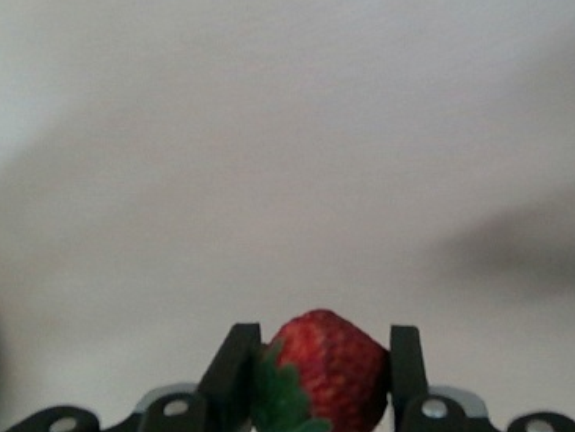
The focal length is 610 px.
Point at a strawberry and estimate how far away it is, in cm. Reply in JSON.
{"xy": [322, 373], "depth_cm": 12.7}
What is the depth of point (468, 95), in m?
0.21
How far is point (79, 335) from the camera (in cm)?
33.0
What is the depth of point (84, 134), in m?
0.29
